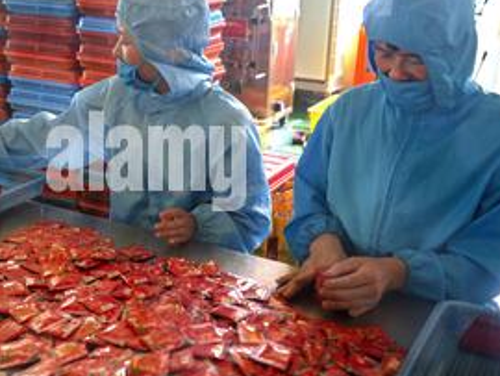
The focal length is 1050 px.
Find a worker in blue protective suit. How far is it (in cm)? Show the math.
Position in the image: (145, 108)
Opposite edges: (86, 89), (267, 200)
Size in the image = √((267 − 86)² + (200 − 89)²) = 212 px
Actual size ≈ 74.0 cm
Distance from the camera = focal length × actual size ÷ size in the image = 1050 × 74.0 ÷ 212 = 366.5 cm
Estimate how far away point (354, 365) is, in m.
2.864
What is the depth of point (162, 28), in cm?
357.8
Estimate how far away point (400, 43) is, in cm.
310.2
